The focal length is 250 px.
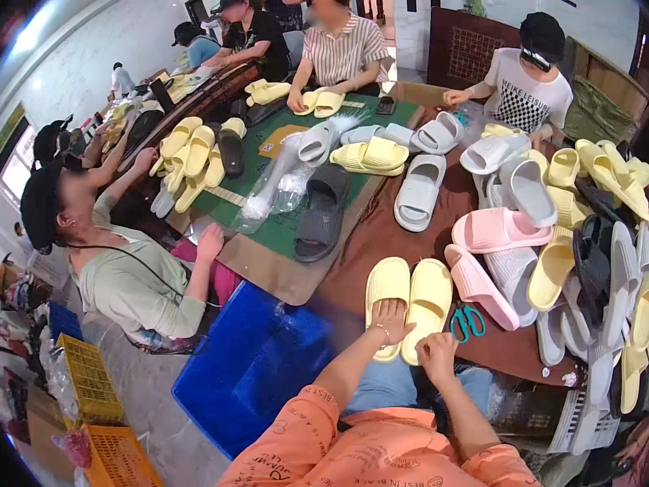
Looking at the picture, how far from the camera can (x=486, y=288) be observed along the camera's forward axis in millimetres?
452

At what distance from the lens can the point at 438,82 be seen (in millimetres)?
1871

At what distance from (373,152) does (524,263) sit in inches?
21.01

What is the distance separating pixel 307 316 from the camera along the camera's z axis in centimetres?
104.2

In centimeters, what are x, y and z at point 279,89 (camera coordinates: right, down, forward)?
(-25.4, -82.4, 115.2)

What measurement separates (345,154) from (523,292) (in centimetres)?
67.8

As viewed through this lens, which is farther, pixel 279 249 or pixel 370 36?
pixel 370 36

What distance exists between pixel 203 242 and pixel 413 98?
4.475 feet

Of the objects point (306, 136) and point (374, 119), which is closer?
point (306, 136)

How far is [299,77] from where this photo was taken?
3.405 ft

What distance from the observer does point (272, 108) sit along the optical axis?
112.5 centimetres

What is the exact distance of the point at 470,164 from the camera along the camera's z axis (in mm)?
579

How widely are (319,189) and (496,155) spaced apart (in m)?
0.51

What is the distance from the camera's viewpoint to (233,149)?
941 millimetres

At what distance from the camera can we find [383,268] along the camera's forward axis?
596 mm

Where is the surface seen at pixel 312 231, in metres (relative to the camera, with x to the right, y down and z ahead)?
(-0.033, -0.033, 0.664)

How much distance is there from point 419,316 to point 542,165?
58.5 cm

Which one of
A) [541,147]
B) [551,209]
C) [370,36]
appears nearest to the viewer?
[551,209]

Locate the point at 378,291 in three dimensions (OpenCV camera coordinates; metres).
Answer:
(0.124, 0.111, 0.567)

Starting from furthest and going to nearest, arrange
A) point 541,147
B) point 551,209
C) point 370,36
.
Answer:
point 370,36
point 541,147
point 551,209

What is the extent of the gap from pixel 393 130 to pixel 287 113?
611mm

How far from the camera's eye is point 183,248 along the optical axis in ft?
2.96
